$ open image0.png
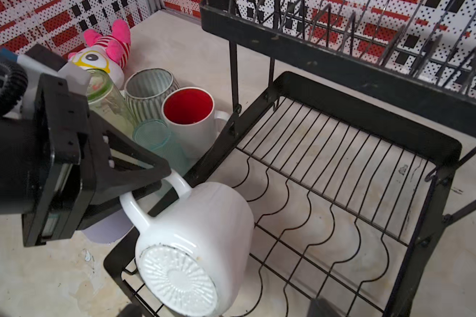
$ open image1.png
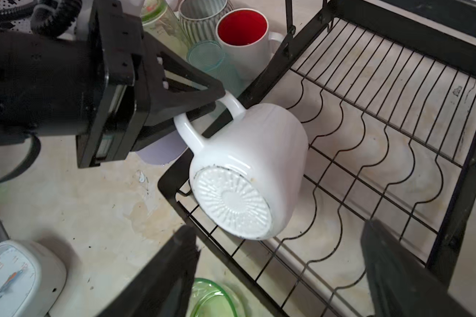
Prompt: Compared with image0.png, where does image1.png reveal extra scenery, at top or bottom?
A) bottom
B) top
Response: A)

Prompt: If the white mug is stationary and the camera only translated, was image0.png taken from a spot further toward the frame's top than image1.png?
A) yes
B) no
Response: A)

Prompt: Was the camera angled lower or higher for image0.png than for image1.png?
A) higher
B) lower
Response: A)

